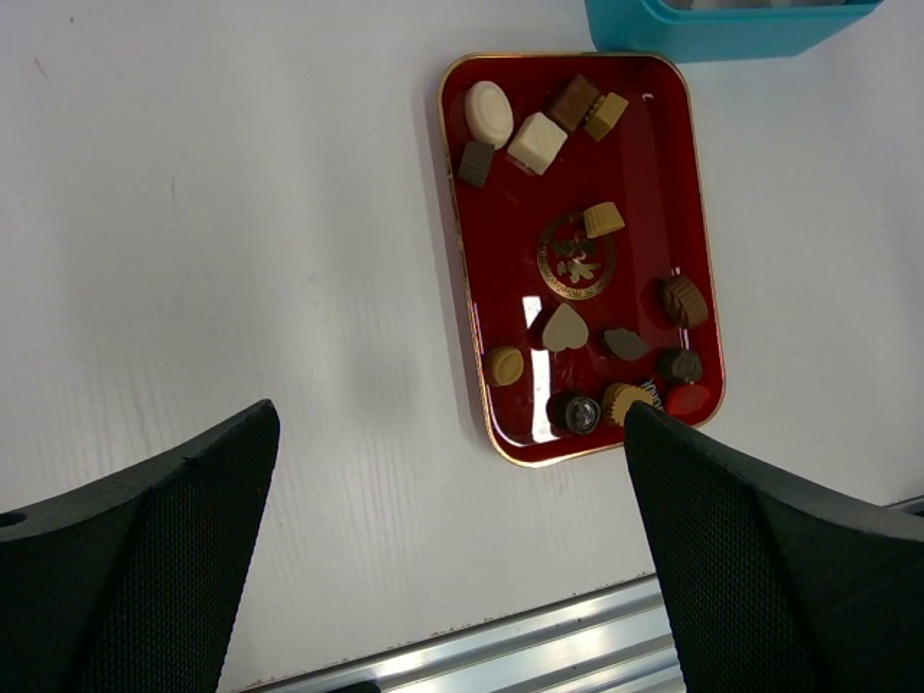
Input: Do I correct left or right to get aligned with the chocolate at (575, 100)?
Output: Right.
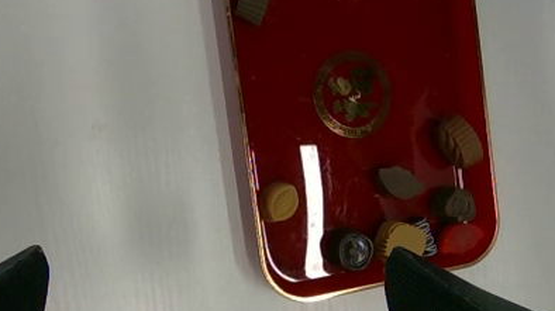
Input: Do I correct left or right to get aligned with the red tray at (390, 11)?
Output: Right.
